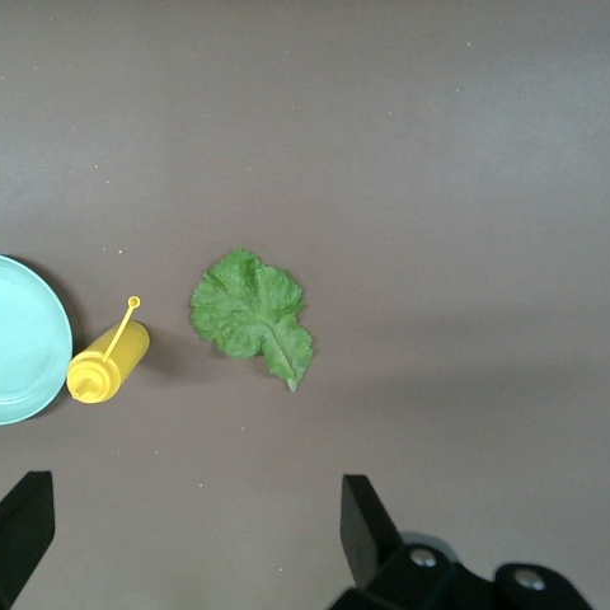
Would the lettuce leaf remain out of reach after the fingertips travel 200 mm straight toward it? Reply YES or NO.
YES
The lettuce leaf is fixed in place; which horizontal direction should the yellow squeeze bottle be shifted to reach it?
right
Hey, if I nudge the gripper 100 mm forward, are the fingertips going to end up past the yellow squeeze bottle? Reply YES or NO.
NO
